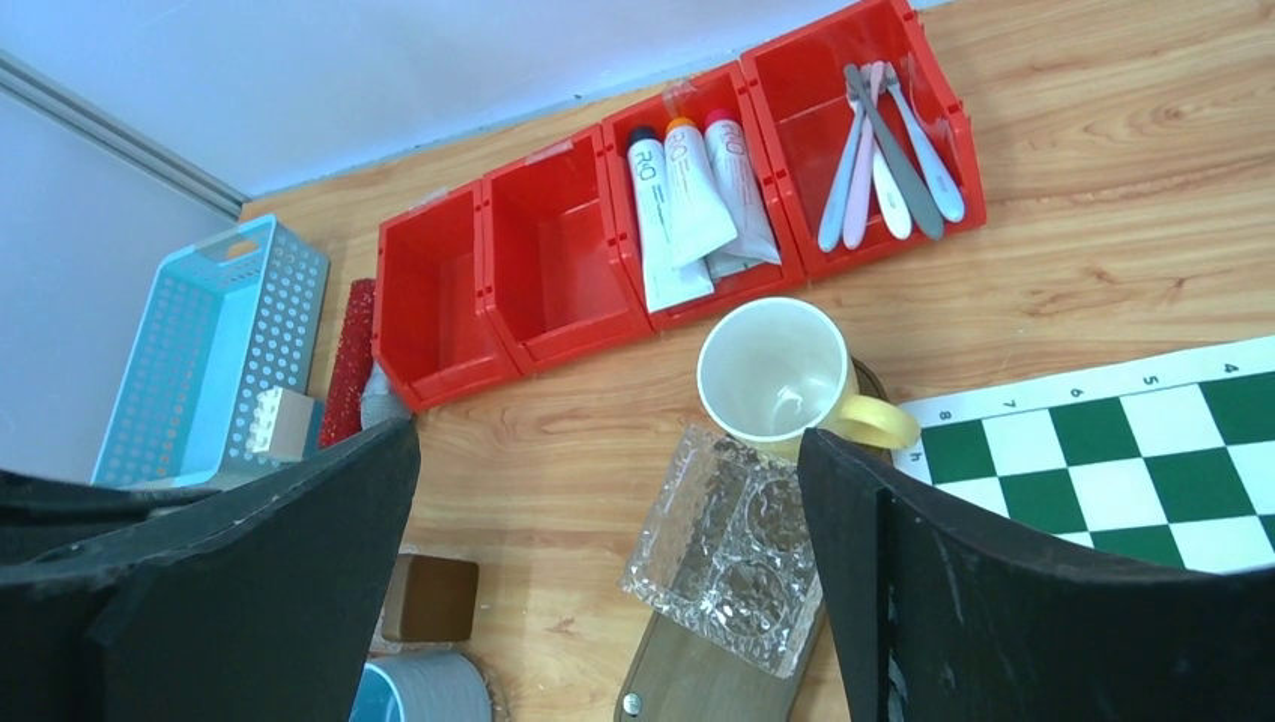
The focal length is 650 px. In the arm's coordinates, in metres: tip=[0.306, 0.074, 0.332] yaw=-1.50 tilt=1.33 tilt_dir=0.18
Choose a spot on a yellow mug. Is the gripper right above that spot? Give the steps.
Yellow mug: at (776, 382)
Spot straight below the gripper: (832, 571)
Gap right in the image ≈ -0.012 m
Gap up in the image ≈ 0.111 m
Image right, in the arm's axes = (cos(yaw), sin(yaw)) = (cos(-1.50), sin(-1.50)) = (0.071, -0.997)
Image up, in the arm's axes = (-sin(yaw), cos(yaw)) = (0.997, 0.071)
Move = gap right × image right + gap up × image up = -0.012 × (0.071, -0.997) + 0.111 × (0.997, 0.071) = (0.110, 0.020) m
New position = tip + move = (0.306, 0.074) + (0.110, 0.020) = (0.416, 0.094) m
Length of the move = √(0.110² + 0.020²) = 0.112 m
Lined up (within 0.02 m)? 0.112 ≥ 0.02, so no
